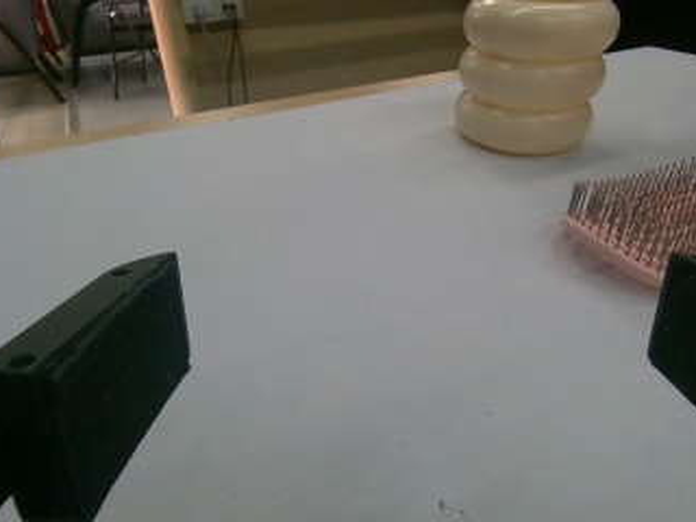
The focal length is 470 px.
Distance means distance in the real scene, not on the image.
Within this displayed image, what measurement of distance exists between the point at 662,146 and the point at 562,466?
316mm

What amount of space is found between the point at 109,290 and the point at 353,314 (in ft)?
0.469

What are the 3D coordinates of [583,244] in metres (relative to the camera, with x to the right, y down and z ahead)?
(0.128, -0.009, 0.250)

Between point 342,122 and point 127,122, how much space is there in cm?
246.3

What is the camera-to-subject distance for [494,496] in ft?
0.465

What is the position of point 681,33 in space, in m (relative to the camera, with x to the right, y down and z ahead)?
(0.816, -0.556, 1.110)

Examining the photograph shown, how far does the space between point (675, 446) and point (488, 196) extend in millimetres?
178

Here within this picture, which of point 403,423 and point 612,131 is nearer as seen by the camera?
point 403,423

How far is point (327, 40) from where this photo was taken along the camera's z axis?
156.3cm

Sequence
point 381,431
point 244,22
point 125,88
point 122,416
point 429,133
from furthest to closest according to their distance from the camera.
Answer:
point 125,88
point 244,22
point 429,133
point 381,431
point 122,416

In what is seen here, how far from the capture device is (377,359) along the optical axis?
18.9 cm

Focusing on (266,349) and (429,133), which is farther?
(429,133)

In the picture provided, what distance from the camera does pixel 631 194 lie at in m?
0.251

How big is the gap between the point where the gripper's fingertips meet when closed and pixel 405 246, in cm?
14.3

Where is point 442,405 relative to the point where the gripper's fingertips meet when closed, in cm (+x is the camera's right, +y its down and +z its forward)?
(2.0, 4.5, 5.7)

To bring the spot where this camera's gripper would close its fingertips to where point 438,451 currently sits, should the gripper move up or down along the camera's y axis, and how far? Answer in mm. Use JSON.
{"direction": "down", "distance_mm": 56}

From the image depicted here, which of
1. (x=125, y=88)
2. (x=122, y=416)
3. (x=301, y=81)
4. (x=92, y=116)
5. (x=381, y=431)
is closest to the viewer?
(x=122, y=416)

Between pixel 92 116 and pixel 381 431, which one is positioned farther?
pixel 92 116

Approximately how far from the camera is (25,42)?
9.408 ft

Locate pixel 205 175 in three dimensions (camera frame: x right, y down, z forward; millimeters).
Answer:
(-100, -60, 335)

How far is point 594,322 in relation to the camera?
0.202m

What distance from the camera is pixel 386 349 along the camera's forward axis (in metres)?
0.193

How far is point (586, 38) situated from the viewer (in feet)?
0.958

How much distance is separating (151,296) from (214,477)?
0.317ft

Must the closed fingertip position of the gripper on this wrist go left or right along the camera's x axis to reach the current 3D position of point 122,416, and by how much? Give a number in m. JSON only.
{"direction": "left", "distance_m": 0.048}

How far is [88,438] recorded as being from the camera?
0.063 m
